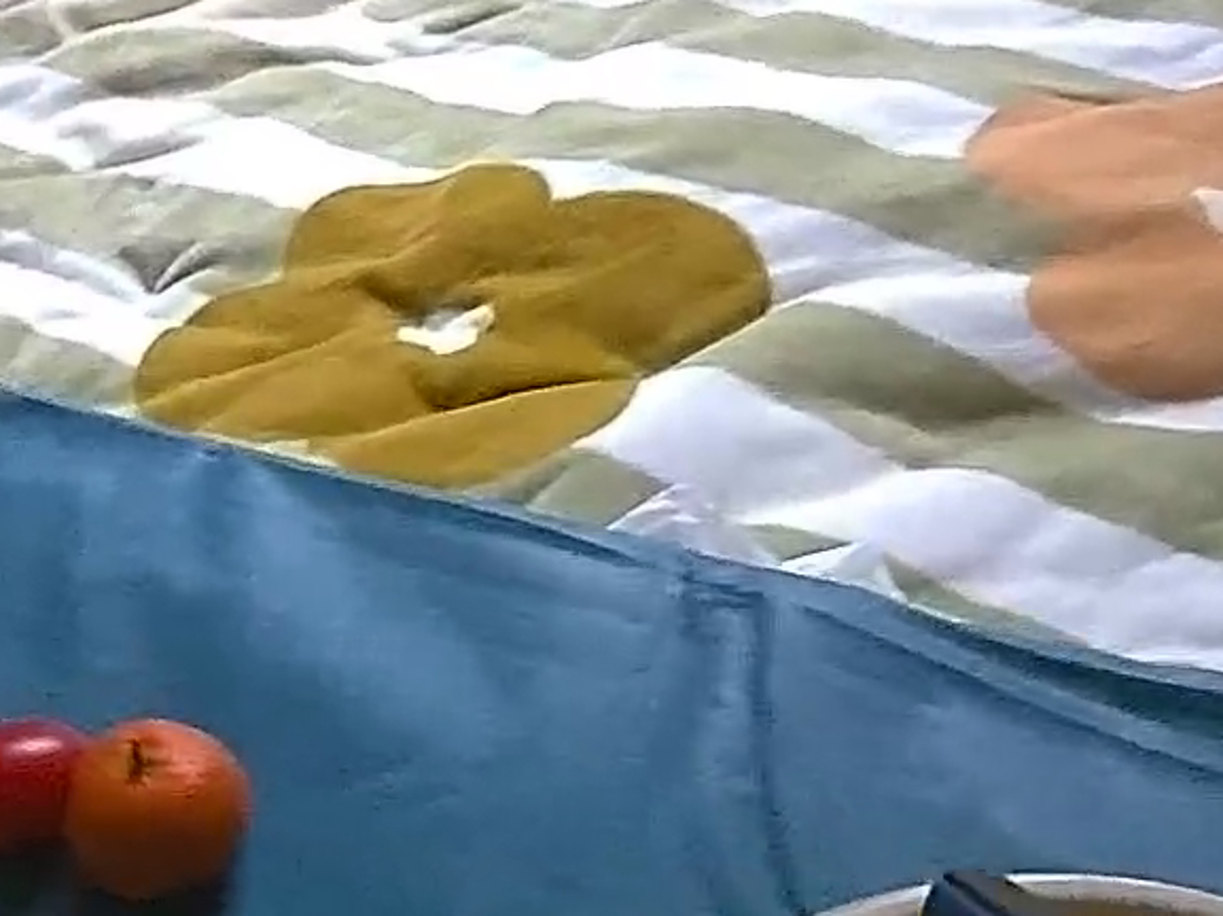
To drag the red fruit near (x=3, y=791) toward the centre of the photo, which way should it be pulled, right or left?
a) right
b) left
a

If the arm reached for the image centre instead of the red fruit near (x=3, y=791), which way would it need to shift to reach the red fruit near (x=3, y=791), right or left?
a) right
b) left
b

